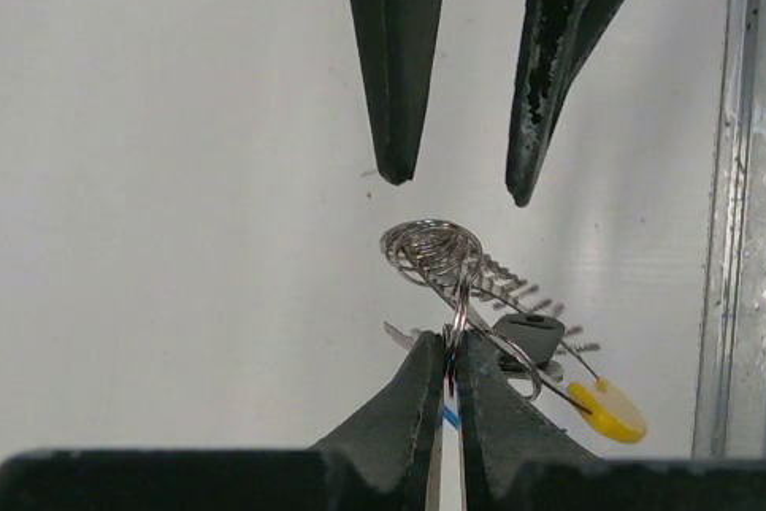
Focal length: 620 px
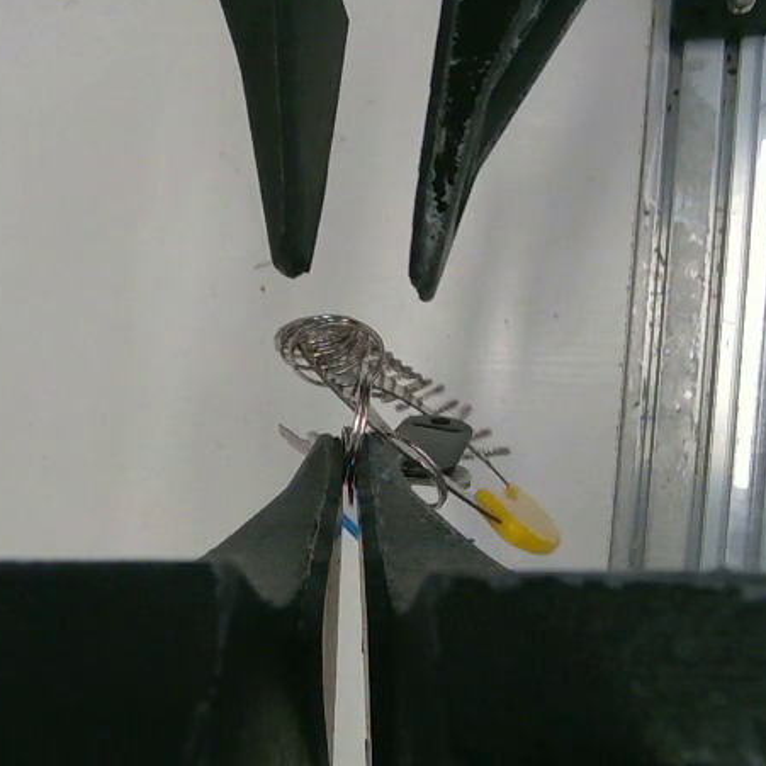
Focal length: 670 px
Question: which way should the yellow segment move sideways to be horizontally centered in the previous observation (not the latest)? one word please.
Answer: left

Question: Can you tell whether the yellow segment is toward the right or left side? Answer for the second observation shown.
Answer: right

